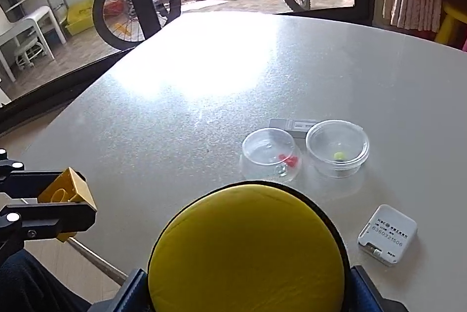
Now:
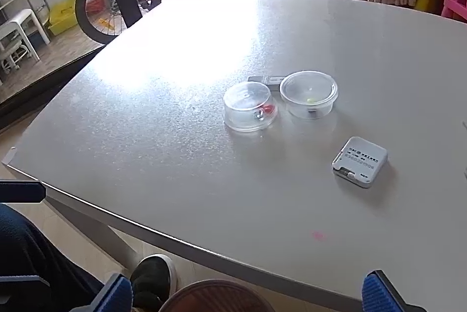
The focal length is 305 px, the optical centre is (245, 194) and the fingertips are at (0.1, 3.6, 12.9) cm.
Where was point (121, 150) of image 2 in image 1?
[128, 187]
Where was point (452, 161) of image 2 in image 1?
out of view
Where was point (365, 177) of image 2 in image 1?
[392, 255]
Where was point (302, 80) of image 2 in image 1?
[330, 131]
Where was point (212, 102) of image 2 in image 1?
[229, 145]
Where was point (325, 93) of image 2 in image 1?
[355, 150]
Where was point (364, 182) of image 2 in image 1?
[390, 262]
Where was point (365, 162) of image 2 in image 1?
[393, 238]
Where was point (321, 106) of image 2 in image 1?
[350, 166]
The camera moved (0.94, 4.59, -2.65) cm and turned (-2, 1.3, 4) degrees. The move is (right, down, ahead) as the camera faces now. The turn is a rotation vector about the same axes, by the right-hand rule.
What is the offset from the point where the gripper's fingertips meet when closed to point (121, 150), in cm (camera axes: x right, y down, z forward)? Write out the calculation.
Match in image 1: (128, 187)
Lens distortion: too large to triangulate
Depth ≈ 32.6 cm
Right of the camera ≈ -14.2 cm
Down from the camera ≈ -5.1 cm
From the fingertips = (right, down, depth) - fingertips = (-14.2, -5.1, 32.6) - (0.1, 3.6, 12.9) = (-14.3, -8.7, 19.7) cm
Between the fingers? no
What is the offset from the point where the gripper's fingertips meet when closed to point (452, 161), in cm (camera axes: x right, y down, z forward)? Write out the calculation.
Match in image 1: out of view, so can't triangulate
Depth ≈ 24.2 cm
Right of the camera ≈ 19.9 cm
Down from the camera ≈ -3.2 cm
From the fingertips = (right, down, depth) - fingertips = (19.9, -3.2, 24.2) - (0.1, 3.6, 12.9) = (19.8, -6.8, 11.3) cm
Between the fingers? no
